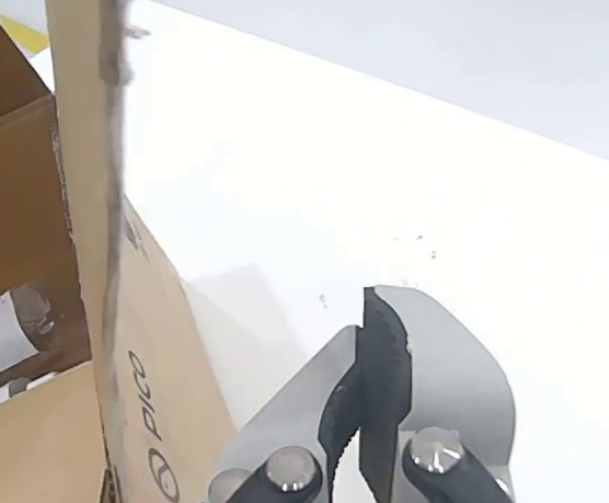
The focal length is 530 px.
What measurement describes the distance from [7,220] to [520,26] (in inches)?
67.13

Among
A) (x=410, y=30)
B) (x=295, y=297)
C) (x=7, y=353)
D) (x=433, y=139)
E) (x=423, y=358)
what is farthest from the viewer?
(x=410, y=30)

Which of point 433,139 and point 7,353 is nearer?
point 7,353

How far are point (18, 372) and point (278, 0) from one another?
1.97 meters

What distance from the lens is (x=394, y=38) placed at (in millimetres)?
1759

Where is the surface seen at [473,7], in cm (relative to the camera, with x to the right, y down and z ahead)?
(53.4, -78.8, 178.4)

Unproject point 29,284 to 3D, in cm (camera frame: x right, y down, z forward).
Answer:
(-18.0, 2.4, 35.7)

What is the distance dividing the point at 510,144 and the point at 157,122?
0.36 metres

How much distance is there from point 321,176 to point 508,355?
234 mm

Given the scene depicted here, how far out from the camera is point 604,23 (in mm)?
1596

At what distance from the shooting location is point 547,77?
4.886ft

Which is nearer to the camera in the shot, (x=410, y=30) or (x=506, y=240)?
(x=506, y=240)

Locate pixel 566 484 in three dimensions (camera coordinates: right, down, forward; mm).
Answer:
(147, 134, 271)

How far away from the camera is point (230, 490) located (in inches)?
3.19

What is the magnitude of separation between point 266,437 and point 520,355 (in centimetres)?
27.9

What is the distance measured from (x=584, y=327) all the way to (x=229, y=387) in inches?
9.78

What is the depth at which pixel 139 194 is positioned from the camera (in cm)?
52.8

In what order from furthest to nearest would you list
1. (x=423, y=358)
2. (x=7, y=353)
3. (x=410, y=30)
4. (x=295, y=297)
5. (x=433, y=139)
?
(x=410, y=30) → (x=433, y=139) → (x=295, y=297) → (x=7, y=353) → (x=423, y=358)

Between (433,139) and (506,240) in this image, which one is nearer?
(506,240)

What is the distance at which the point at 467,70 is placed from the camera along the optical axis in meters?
1.58

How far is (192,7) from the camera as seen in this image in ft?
7.12

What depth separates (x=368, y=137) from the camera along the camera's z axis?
0.50m

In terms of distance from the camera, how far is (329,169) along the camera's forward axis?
0.49 m
